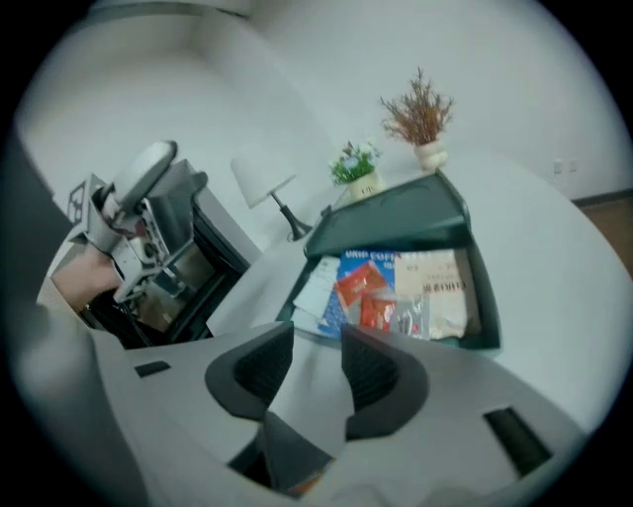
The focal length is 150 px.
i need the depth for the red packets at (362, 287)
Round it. About 17 cm from the camera.
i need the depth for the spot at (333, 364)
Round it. About 15 cm from the camera.
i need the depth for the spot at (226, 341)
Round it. About 7 cm from the camera.
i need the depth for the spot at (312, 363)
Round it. About 17 cm from the camera.
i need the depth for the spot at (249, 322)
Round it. About 32 cm from the camera.
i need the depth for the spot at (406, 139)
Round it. About 37 cm from the camera.
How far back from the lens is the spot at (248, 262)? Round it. 93 cm.
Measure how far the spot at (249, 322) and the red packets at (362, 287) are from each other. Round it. It comes to 30 cm.
